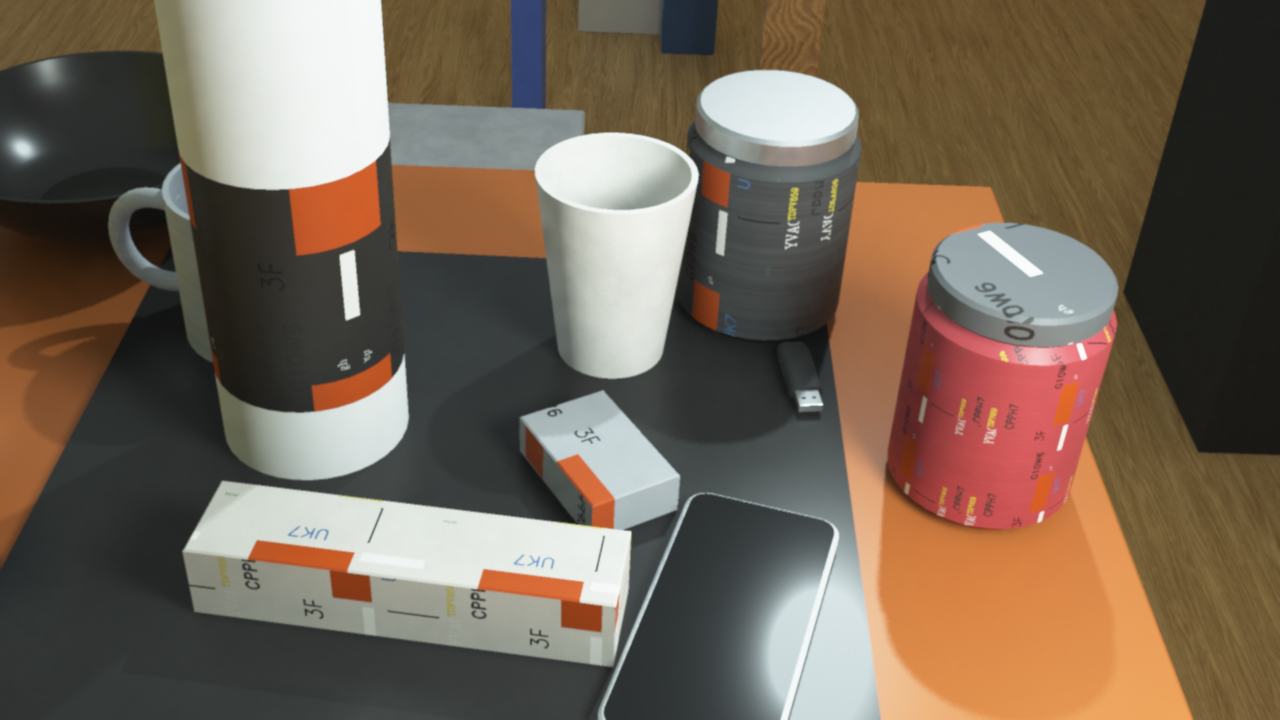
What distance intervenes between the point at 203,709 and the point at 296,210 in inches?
7.92

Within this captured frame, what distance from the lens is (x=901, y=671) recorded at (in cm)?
60.9

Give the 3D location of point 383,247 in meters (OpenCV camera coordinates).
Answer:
(-0.112, -0.049, 0.642)

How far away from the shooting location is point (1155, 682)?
60.9cm

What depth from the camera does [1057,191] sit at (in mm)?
2796

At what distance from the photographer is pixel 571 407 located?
2.300 feet

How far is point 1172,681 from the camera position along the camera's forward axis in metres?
0.610

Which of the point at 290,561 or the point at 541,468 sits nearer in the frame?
the point at 290,561

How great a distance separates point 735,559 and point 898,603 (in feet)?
0.240

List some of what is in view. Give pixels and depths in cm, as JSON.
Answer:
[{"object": "plug", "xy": [800, 376], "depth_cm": 75.0}, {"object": "jar", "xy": [769, 204], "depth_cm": 73.0}]

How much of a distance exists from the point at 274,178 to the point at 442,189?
1.054 ft

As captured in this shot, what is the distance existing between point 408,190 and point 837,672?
44.2 centimetres

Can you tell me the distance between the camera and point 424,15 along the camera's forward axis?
3.326m

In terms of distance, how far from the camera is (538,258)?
845 mm

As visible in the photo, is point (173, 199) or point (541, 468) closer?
point (541, 468)

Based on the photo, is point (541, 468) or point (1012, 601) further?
point (541, 468)

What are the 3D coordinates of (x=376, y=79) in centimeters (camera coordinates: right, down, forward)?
(-10.7, -11.4, 59.9)

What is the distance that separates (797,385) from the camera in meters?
0.744
